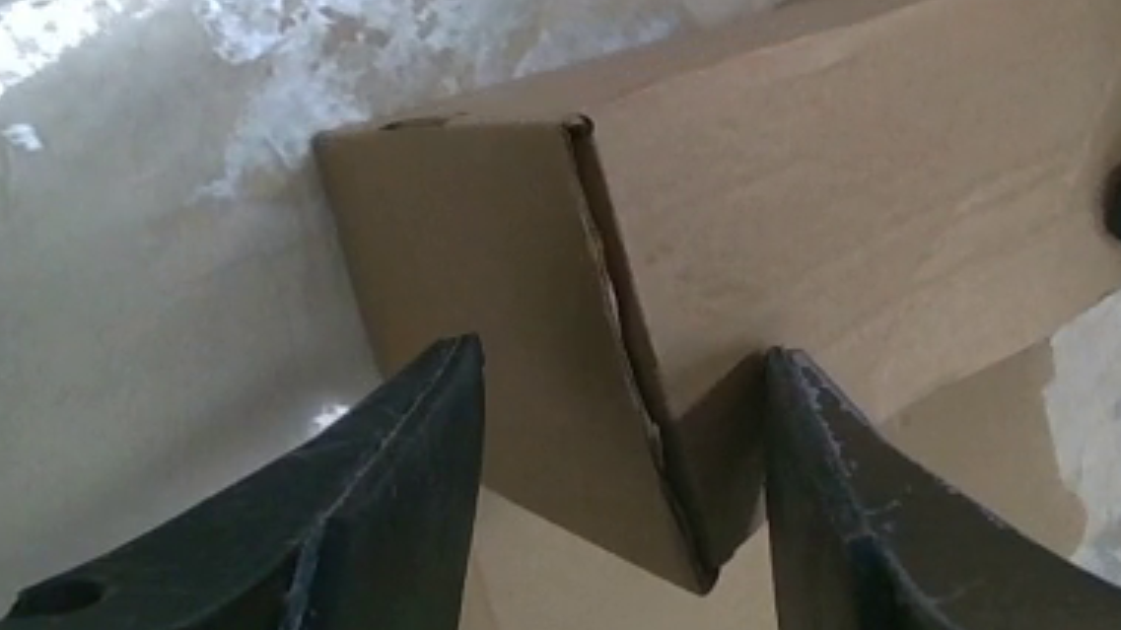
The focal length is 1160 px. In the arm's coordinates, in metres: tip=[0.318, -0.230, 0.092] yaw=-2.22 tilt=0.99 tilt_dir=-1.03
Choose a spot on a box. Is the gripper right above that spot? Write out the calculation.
Box: pixel (856, 173)
Where the gripper would land: (617, 365)
Offset right in the picture ≈ 0.026 m
Offset up in the picture ≈ 0.025 m
Picture right, in the arm's axes = (cos(yaw), sin(yaw)) = (cos(-2.22), sin(-2.22)) = (-0.605, -0.797)
Picture up, in the arm's axes = (-sin(yaw), cos(yaw)) = (0.797, -0.605)
Move = offset right · picture right + offset up · picture up = 0.026 · (-0.605, -0.797) + 0.025 · (0.797, -0.605) = (0.004, -0.036) m
Target = tip + move = (0.318, -0.230) + (0.004, -0.036) = (0.322, -0.266) m
Length of the move = √(0.004² + (-0.036)²) = 0.036 m
Lined up (within 0.02 m)? 0.036 ≥ 0.02, so no
